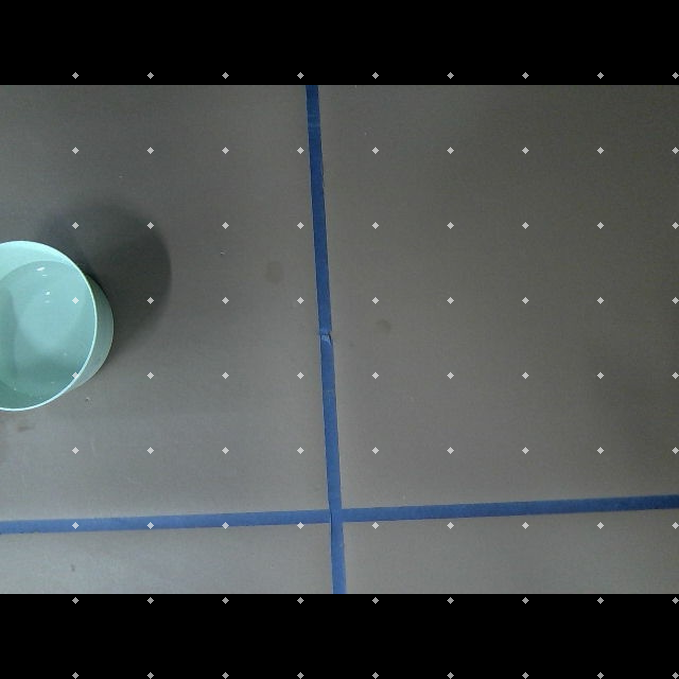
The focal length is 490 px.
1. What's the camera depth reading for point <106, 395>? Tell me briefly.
The camera is 380 millimetres from point <106, 395>.
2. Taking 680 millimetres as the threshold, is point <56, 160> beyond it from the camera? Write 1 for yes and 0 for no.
0
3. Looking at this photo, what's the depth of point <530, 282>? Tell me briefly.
It's about 363 millimetres away.
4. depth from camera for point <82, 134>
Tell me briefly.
394 millimetres, roughly.
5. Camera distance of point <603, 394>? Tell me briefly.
That's 355 millimetres.
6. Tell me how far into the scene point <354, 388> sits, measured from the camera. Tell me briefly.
Close to 367 millimetres.
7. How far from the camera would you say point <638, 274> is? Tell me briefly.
359 millimetres from the camera.
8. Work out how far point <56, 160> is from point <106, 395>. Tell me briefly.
They're about 192 millimetres apart.
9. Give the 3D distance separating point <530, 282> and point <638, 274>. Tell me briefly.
Somewhere around 77 millimetres.
